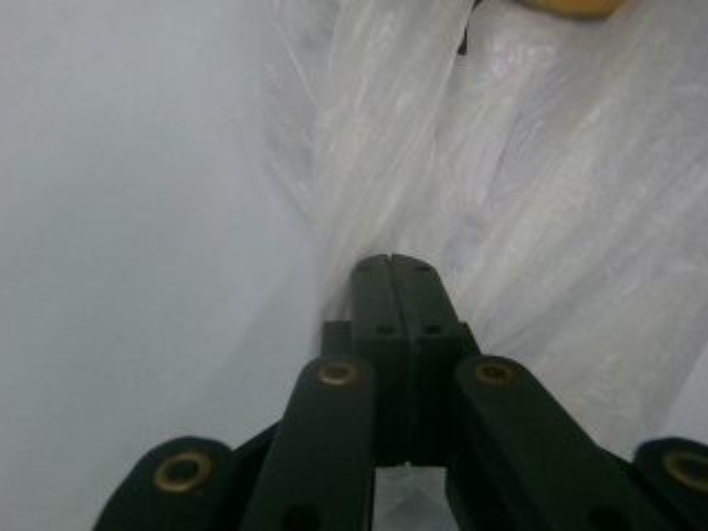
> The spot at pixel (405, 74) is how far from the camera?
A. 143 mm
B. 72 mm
A.
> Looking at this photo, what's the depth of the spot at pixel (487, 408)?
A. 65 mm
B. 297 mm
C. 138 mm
A.
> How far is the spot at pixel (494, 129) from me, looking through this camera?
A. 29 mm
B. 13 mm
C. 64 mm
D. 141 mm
D.
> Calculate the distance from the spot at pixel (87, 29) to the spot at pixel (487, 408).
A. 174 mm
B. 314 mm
A.
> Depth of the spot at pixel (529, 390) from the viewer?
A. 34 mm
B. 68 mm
B.
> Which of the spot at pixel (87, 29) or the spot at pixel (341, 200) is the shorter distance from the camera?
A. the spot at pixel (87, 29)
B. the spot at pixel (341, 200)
B.
